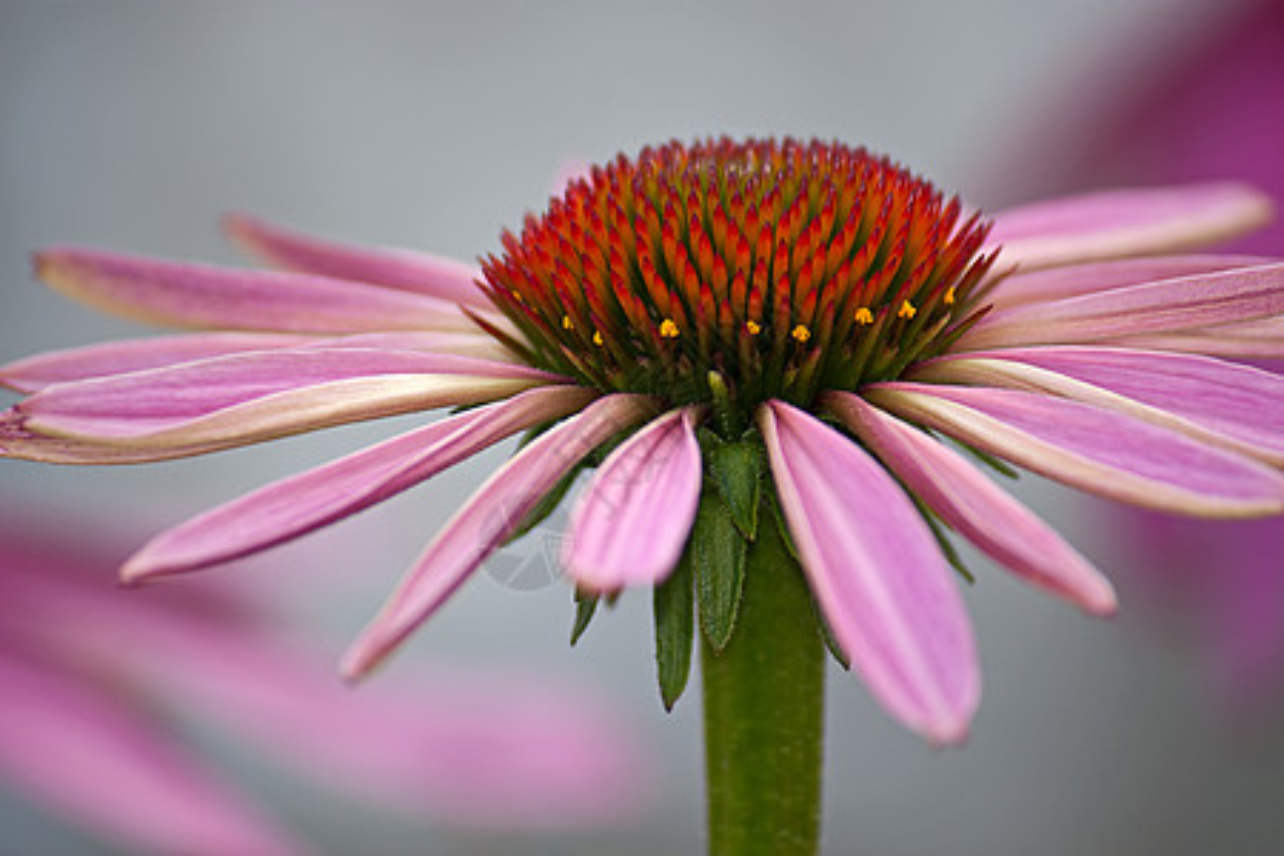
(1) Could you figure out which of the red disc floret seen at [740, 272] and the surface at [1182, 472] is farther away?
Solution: the red disc floret seen at [740, 272]
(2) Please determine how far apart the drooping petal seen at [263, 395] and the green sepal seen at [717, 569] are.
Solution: 0.030 metres
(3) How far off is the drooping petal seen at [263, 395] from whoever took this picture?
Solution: 0.152 metres
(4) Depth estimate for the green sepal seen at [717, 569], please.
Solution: 0.144 metres
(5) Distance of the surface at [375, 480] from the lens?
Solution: 0.142 metres
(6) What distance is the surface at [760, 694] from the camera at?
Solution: 0.155 metres
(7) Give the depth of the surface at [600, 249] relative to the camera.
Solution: 0.169 metres
